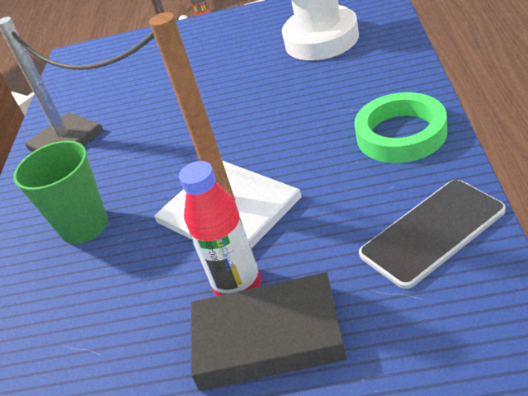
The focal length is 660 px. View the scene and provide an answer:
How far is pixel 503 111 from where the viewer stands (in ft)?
5.89

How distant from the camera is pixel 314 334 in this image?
0.57 meters

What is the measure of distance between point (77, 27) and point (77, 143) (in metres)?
2.28

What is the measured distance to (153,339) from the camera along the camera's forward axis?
643 millimetres

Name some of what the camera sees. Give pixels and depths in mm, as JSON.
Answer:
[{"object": "bottle", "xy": [217, 231], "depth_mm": 591}, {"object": "box", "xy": [265, 332], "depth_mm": 589}]

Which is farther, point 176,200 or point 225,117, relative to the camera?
point 225,117

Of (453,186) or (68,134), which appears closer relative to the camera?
(453,186)

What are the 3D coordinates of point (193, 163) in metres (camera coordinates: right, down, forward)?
(-0.062, -0.030, 0.586)

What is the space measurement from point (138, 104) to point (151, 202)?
0.24 metres

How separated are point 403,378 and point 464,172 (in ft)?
0.88

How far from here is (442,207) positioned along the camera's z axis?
67.8cm

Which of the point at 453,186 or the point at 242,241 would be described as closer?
the point at 242,241

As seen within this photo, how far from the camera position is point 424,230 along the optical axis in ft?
2.17

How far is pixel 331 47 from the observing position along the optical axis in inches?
37.23

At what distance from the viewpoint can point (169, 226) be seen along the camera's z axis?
0.75 meters

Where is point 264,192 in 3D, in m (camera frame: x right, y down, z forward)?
(0.000, -0.006, 0.747)

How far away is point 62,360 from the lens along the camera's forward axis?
650 millimetres

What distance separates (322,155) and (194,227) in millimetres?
258
